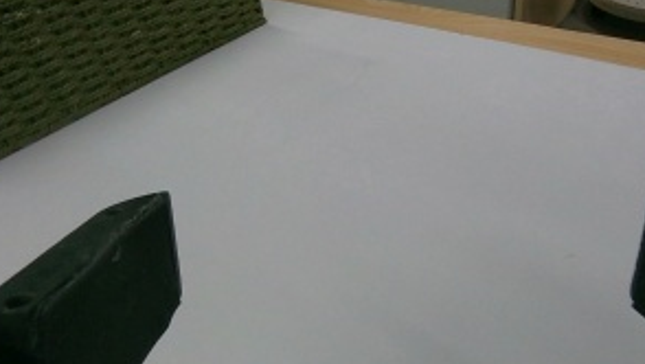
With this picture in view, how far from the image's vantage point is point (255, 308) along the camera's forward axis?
0.251 meters

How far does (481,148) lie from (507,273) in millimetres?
109

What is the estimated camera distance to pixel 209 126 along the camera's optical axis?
1.323 feet

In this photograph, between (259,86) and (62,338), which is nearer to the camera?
(62,338)

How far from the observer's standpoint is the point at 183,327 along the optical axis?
25.0 centimetres

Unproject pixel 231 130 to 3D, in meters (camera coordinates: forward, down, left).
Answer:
(0.392, -0.042, 0.072)

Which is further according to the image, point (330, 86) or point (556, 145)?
point (330, 86)

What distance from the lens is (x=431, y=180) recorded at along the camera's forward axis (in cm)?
30.4

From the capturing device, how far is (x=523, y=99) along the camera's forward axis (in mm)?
359

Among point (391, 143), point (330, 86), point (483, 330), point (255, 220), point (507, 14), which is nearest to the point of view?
point (483, 330)

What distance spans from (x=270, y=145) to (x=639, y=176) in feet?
0.819

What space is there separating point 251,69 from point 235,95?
51 millimetres

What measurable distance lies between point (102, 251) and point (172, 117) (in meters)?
0.371

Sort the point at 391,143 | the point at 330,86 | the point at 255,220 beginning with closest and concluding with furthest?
the point at 255,220 → the point at 391,143 → the point at 330,86

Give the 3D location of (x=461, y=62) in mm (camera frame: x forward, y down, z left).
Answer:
(419, -108, -126)

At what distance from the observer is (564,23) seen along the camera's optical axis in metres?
1.736

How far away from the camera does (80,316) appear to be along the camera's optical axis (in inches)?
2.64

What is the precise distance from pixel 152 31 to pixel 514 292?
403mm

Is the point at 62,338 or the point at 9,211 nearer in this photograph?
the point at 62,338

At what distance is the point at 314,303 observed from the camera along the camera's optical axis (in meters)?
0.247

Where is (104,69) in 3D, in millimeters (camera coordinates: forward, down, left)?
(449, -103, 198)

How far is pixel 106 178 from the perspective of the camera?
368mm

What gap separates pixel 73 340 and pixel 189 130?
35.0 cm
